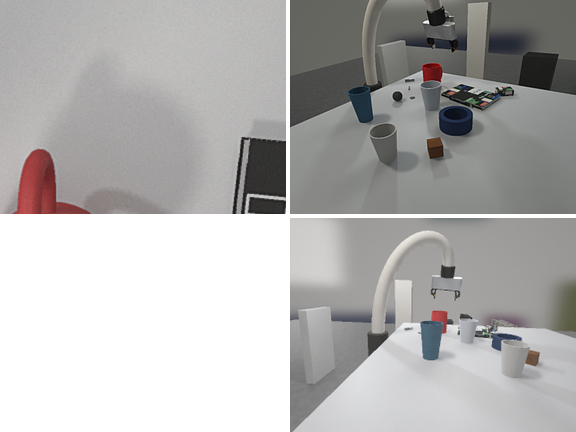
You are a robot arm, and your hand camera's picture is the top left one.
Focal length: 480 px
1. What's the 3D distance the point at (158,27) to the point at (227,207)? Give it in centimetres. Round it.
11 centimetres.
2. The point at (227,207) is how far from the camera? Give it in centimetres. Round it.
29 centimetres.
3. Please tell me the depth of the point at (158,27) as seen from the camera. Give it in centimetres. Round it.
28 centimetres.
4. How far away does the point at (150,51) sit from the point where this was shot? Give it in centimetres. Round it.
28 centimetres.
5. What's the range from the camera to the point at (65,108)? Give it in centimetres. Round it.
28 centimetres.
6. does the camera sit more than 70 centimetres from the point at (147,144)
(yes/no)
No.
